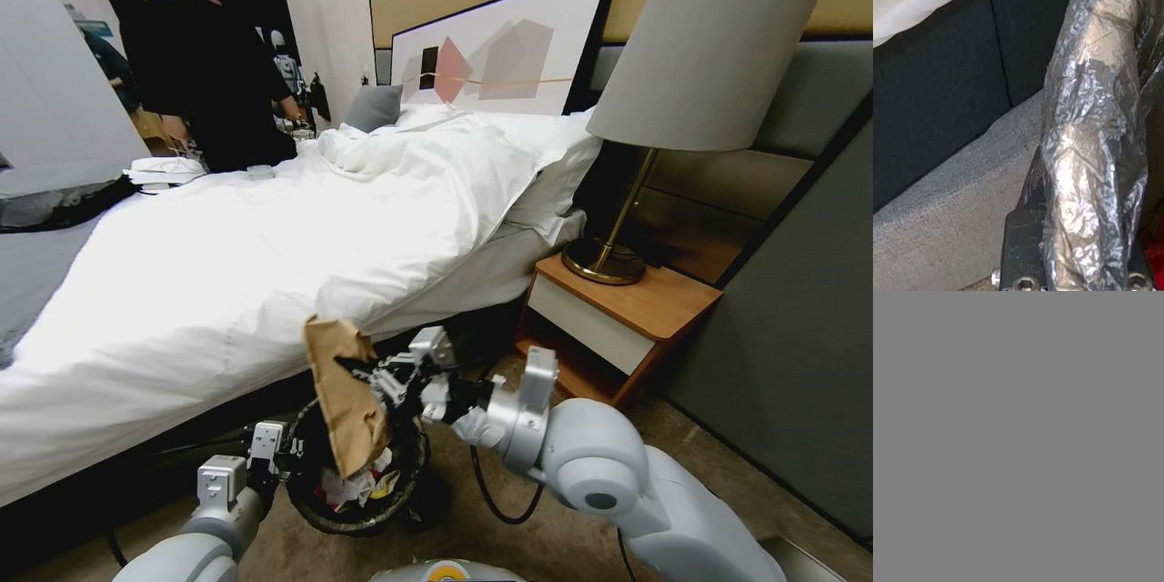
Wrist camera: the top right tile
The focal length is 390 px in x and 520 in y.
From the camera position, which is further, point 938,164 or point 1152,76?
point 938,164

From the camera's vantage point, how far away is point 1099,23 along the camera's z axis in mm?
123

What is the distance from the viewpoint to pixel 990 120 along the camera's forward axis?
17.19 inches

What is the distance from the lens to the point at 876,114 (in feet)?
1.176

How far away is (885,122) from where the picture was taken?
0.369 meters

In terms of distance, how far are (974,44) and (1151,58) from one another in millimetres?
236

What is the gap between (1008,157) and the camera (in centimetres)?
46.3

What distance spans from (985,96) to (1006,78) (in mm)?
27

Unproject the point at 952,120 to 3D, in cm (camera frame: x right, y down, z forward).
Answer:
(-6.8, -1.9, 41.0)

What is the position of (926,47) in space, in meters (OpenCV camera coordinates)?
(-0.081, -0.065, 0.349)

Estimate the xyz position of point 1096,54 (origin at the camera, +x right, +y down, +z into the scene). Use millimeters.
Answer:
(24, -21, 119)

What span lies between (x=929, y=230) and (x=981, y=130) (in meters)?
0.111

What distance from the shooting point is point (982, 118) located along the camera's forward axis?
429mm

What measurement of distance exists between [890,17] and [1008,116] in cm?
17.4

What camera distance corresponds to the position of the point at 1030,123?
46.5 cm

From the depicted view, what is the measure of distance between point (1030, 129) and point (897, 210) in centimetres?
16.7

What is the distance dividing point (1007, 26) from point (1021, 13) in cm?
1.7

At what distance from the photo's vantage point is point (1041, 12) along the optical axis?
39.8 cm

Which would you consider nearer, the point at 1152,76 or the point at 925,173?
the point at 1152,76

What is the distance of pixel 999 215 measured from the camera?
49.3cm
